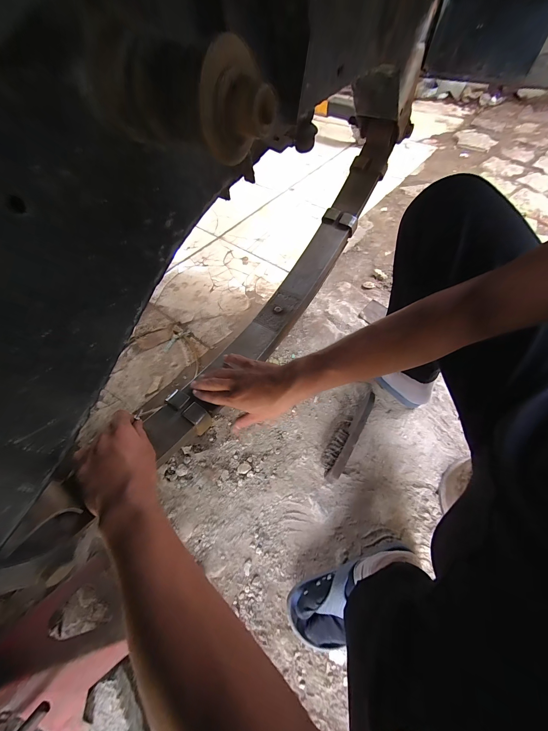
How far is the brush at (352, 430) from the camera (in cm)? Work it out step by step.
Edge pixels: (373, 391), (329, 482)
True size across the line of sight ≈ 23.6 cm
Size in pixels = √((373 − 329)² + (482 − 391)²) = 101 px
Focal length ≈ 260 px
Distance from the camera = focal length × true size ÷ size in pixels = 260 × 23.6 ÷ 101 = 60.8 cm
